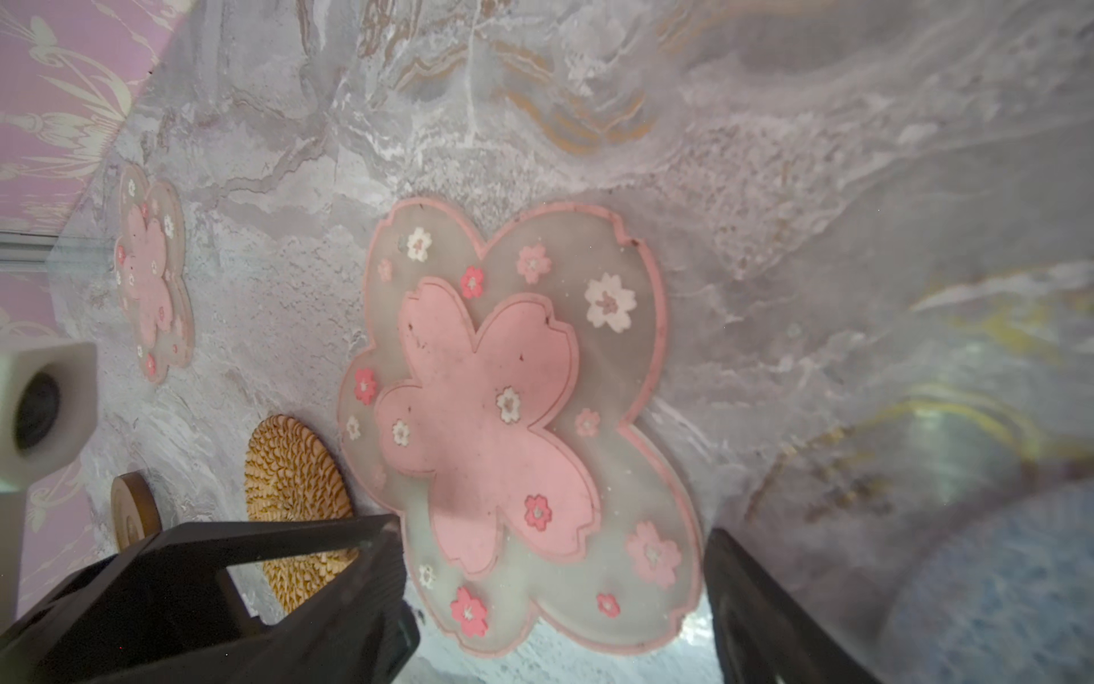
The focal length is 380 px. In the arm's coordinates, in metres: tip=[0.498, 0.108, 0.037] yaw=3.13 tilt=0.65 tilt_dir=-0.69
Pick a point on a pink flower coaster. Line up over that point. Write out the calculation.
Pink flower coaster: at (496, 393)
Where the gripper would land: (587, 514)
Gap right in the image ≈ -0.034 m
Gap up in the image ≈ 0.030 m
Image right, in the arm's axes = (cos(yaw), sin(yaw)) = (cos(3.13), sin(3.13)) = (-1.000, 0.012)
Image up, in the arm's axes = (-sin(yaw), cos(yaw)) = (-0.012, -1.000)
Move = gap right × image right + gap up × image up = -0.034 × (-1.000, 0.012) + 0.030 × (-0.012, -1.000) = (0.034, -0.030) m
Target = tip + move = (0.498, 0.108) + (0.034, -0.030) = (0.532, 0.078) m
Distance to move = √(0.034² + (-0.030)²) = 0.045 m
Lined up to begin with (within 0.02 m)? 0.045 ≥ 0.02, so no
